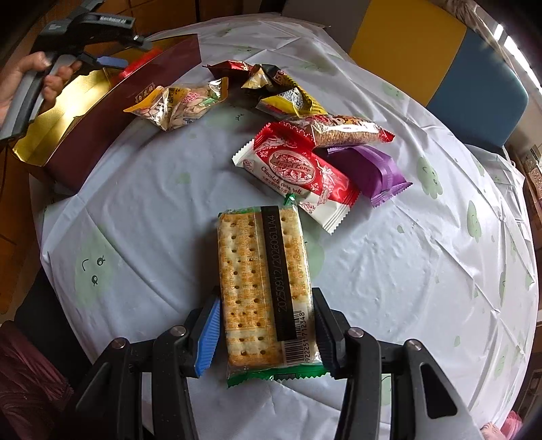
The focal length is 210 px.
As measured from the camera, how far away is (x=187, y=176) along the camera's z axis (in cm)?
14.8

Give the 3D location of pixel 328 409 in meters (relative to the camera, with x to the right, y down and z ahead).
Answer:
(0.041, 0.114, 0.097)

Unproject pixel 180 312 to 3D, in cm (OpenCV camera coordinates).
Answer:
(-5.3, 4.7, 11.4)

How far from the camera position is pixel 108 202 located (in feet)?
0.447

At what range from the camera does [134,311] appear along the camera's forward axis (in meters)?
0.111

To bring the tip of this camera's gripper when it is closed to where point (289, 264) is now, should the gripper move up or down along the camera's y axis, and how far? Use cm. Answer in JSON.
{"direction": "up", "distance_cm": 2.2}

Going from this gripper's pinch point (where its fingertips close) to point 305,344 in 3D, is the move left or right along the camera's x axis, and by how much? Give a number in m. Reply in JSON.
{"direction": "right", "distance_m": 0.019}

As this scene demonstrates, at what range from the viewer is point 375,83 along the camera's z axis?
0.240 metres

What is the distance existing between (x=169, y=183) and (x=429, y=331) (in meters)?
0.245

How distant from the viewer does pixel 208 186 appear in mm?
146

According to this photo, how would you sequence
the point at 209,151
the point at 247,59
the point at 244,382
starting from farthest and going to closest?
the point at 247,59 → the point at 209,151 → the point at 244,382

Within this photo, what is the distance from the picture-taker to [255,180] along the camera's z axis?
0.494 ft

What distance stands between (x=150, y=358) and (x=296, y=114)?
0.190 meters

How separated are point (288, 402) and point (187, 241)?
12.4cm

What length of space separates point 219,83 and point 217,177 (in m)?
0.113

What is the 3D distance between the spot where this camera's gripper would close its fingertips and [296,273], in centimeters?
3.5

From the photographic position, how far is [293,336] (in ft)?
0.302

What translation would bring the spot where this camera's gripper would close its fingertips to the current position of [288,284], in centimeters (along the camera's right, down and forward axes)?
(1.0, -1.3, -2.8)

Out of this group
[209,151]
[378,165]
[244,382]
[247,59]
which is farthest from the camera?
[247,59]

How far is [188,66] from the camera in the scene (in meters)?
0.207

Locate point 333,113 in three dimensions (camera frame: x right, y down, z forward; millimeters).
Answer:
(76, -137, 194)

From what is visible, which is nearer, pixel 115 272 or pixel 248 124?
pixel 115 272

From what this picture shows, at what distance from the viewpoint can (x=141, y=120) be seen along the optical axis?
173 mm

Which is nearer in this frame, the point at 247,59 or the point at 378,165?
the point at 378,165

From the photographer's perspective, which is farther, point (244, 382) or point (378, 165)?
point (378, 165)

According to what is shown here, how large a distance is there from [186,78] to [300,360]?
32.2 cm

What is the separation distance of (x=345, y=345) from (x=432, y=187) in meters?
0.208
